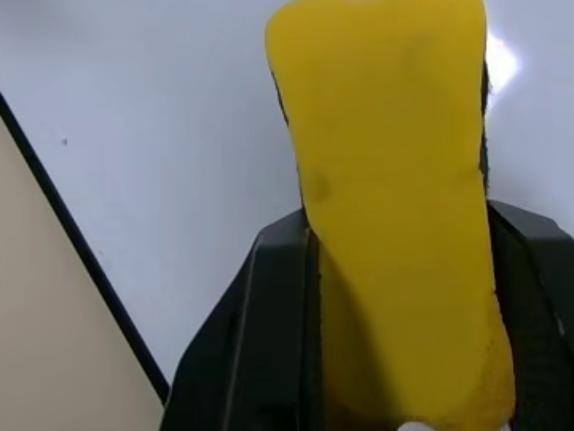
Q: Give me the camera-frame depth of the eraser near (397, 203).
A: Approximately 8.6 centimeters
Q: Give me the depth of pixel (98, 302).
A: Approximately 19.6 centimeters
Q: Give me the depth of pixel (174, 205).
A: Approximately 18.8 centimeters
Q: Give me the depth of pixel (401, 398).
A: Approximately 8.4 centimeters
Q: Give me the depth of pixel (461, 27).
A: Approximately 8.8 centimeters
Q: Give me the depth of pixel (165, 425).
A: Approximately 6.5 centimeters
